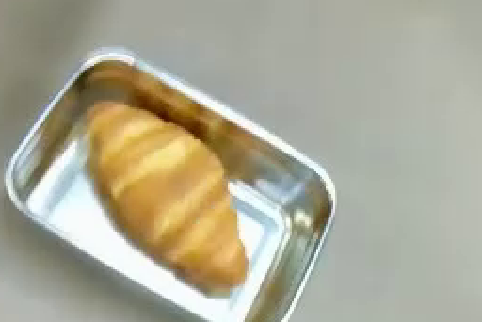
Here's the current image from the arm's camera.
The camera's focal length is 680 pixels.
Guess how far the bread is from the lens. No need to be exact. 41cm.
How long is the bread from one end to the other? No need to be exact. It comes to about 13cm.
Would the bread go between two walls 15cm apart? yep
